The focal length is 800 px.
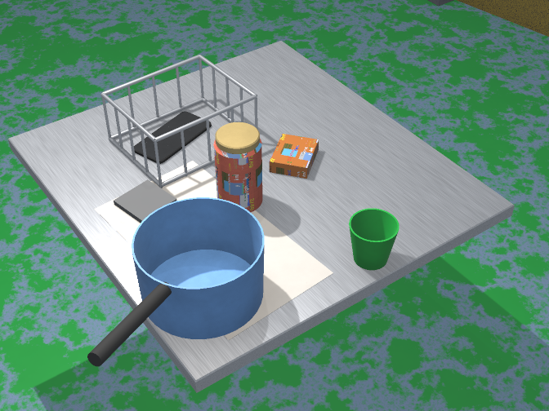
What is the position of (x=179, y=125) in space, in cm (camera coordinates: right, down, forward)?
(-19.2, -16.2, 162.0)

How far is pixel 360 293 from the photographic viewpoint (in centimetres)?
129.7

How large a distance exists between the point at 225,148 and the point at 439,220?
0.40m

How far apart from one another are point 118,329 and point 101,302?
1.25 meters

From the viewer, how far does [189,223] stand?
1316 millimetres

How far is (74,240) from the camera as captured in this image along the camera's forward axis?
2.46 meters

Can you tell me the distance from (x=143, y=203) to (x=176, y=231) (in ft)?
0.49

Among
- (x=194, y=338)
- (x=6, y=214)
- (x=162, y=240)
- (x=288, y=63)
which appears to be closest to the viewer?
(x=194, y=338)

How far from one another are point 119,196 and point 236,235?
0.909ft

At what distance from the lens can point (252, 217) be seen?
1.25 m

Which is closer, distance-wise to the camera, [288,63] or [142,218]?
[142,218]

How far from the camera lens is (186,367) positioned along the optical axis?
1177mm

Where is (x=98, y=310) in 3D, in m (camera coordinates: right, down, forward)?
(-0.491, 0.293, 2.244)

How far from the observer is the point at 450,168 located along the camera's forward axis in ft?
5.01

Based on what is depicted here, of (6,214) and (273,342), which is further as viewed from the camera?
(6,214)

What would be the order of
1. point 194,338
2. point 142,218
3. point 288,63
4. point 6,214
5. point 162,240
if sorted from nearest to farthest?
point 194,338 < point 162,240 < point 142,218 < point 288,63 < point 6,214

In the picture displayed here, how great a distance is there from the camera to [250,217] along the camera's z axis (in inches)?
49.61

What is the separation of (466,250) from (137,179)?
125.3cm

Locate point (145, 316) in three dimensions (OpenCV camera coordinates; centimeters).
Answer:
(-17.6, 15.2, 109.4)

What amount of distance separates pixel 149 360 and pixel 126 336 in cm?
108.9

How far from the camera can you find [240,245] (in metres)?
1.32

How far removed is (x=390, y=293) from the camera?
2.29 meters
